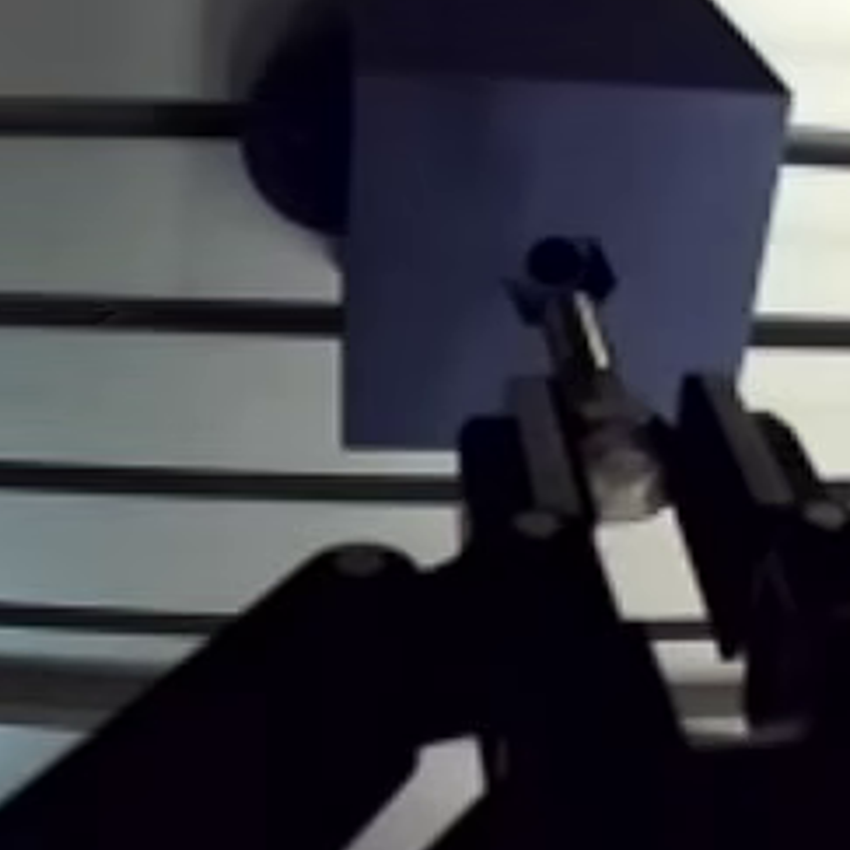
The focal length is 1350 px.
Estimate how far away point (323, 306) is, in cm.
32.4
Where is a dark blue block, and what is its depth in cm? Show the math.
Pixel: (568, 103)
Edges: (351, 209), (771, 201)
Apparent span = √((771 − 351)² + (209 − 201)²) = 420 px
Physical span ≈ 7.3 cm
Distance from the camera = focal length × physical span ÷ apparent span = 1350 × 7.3 ÷ 420 = 23.5 cm
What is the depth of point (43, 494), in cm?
34.2
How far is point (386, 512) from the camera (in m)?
0.35
